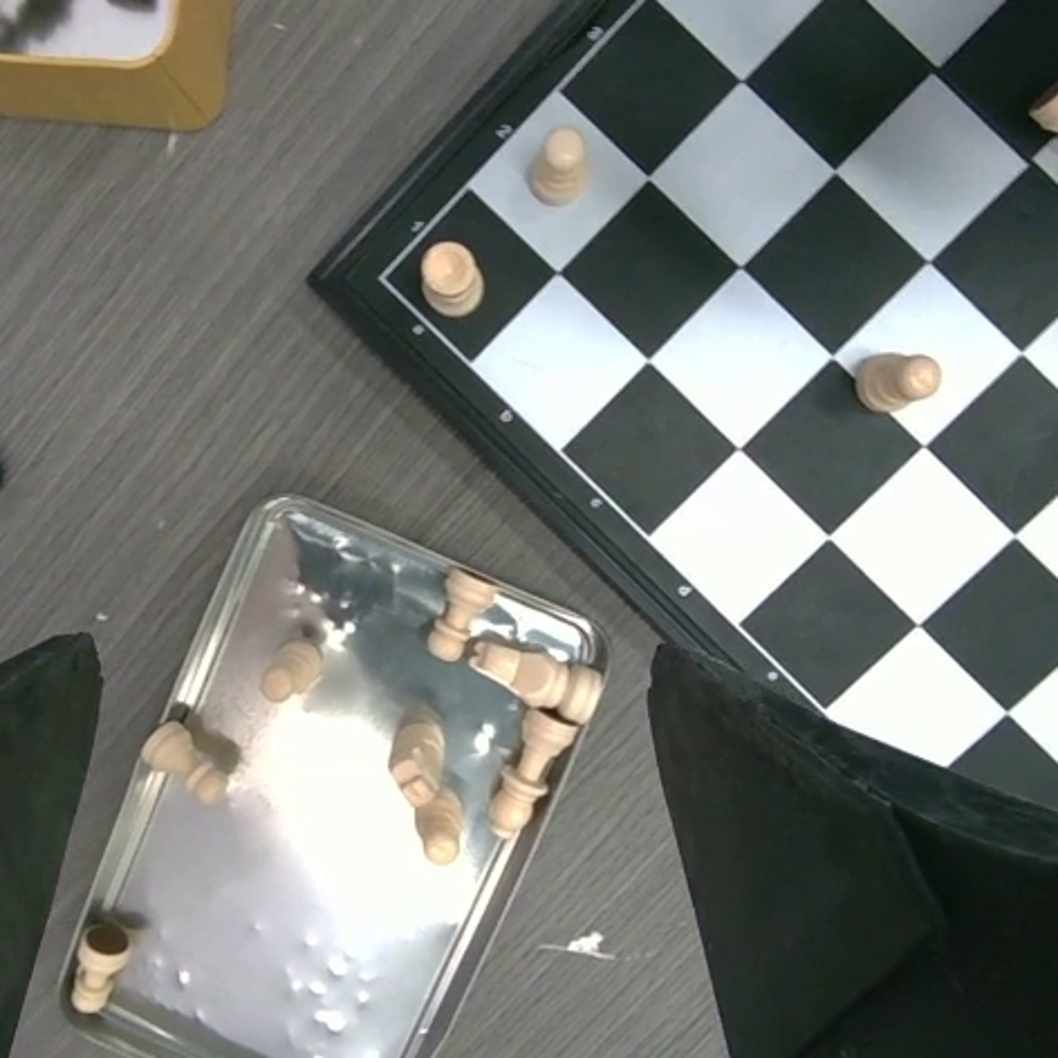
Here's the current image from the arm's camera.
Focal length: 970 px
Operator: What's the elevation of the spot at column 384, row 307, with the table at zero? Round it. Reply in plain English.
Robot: It's 2 cm up.
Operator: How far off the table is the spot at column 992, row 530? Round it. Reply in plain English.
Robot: It's 2 cm up.
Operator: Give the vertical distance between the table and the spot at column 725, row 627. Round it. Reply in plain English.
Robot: It's 2 cm up.
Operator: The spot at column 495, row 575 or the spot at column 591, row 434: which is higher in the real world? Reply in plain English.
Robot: It's the spot at column 591, row 434.
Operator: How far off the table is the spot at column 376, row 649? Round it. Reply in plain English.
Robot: Its height is 0 cm.
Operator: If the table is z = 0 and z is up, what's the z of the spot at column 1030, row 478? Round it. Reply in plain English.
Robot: Its height is 2 cm.
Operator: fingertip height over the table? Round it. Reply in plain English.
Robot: The drop is 16 cm.
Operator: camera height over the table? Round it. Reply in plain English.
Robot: It's 30 cm up.
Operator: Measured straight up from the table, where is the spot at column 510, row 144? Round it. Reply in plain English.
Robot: It's 2 cm up.
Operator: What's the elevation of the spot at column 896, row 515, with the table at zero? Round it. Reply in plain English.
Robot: Its height is 2 cm.
